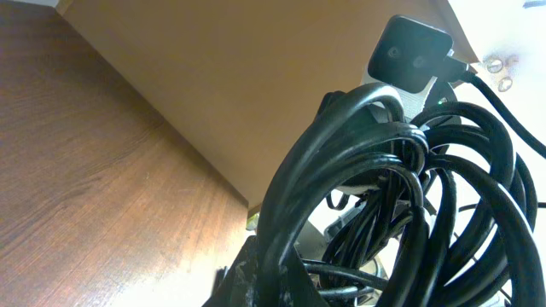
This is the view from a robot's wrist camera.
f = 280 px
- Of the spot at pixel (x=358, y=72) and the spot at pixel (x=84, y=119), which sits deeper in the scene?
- the spot at pixel (x=358, y=72)
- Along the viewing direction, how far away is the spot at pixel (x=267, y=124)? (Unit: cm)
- 86.1 centimeters
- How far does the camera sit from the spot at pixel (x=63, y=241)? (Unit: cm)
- 39.7 centimeters
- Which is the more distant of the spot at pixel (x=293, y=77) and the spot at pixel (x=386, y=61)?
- the spot at pixel (x=293, y=77)
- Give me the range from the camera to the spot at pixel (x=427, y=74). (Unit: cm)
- 19.0 centimeters
